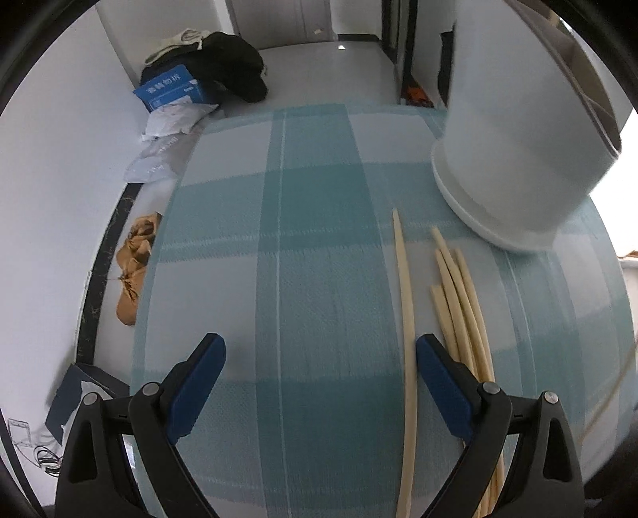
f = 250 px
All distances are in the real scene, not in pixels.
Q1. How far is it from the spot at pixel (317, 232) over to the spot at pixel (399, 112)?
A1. ~16.7 centimetres

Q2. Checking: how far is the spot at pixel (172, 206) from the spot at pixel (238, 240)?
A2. ~7.4 centimetres

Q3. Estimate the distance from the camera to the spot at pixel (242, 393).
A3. ~11.1 centimetres

